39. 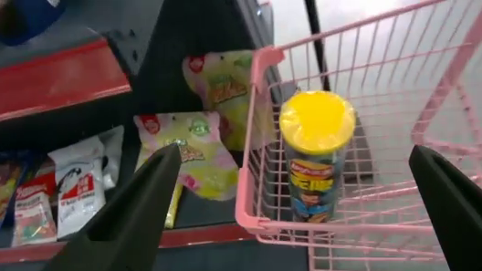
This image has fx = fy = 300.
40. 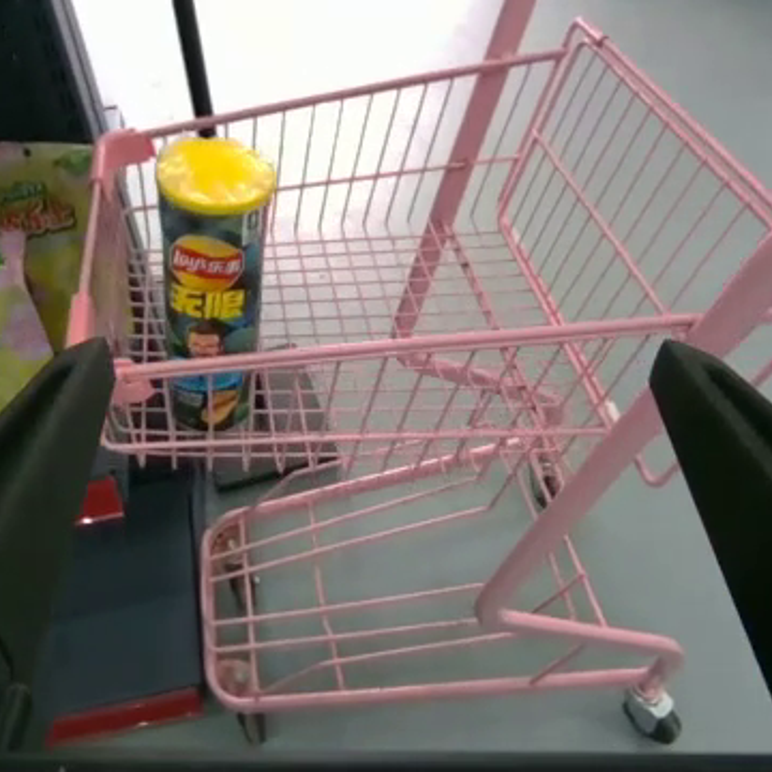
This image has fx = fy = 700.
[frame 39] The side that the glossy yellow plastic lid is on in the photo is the right.
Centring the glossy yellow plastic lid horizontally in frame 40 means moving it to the right.
